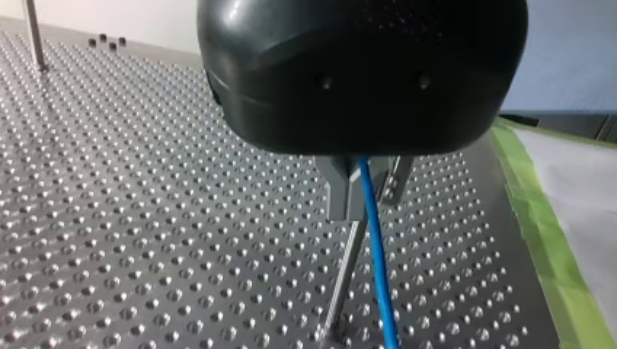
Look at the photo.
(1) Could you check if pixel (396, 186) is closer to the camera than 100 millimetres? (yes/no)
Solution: No
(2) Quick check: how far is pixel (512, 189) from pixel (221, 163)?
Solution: ~302 millimetres
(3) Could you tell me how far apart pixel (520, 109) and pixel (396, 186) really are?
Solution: Best guess: 525 millimetres.
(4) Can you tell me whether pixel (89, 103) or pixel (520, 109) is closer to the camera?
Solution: Pixel (89, 103) is the nearer one.
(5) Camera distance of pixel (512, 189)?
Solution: The camera is 468 millimetres from pixel (512, 189).
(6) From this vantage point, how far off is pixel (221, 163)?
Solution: I'd say 418 millimetres.
